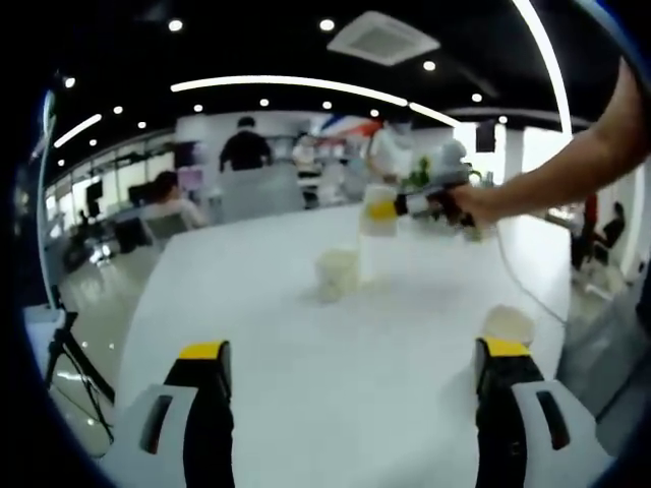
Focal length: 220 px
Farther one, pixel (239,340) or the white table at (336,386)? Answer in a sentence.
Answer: Between pixel (239,340) and the white table at (336,386), the one lying at greater depth is pixel (239,340).
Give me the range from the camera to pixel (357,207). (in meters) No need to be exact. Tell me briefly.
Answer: Pixel (357,207) lies at roughly 1.25m from the camera.
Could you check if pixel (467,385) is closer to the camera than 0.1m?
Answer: No
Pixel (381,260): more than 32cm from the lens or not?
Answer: Yes
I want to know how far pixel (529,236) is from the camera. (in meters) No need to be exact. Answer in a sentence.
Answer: Relative to the camera, pixel (529,236) sits at a depth of 0.85m.
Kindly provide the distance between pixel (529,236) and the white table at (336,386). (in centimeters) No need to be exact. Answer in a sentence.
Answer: Measured point to point, pixel (529,236) and the white table at (336,386) are 118cm apart.
